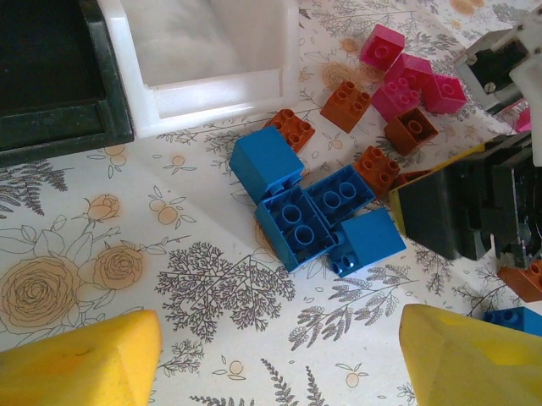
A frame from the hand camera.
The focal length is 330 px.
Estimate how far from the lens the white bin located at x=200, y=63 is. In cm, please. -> 27.5
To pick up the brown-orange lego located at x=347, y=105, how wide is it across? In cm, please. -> 3.0
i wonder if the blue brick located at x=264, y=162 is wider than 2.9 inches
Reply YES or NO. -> NO.
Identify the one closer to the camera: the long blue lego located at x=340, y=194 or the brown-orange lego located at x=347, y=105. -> long blue lego
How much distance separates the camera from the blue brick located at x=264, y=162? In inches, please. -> 8.5
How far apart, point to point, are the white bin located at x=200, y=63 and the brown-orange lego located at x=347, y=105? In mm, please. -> 129
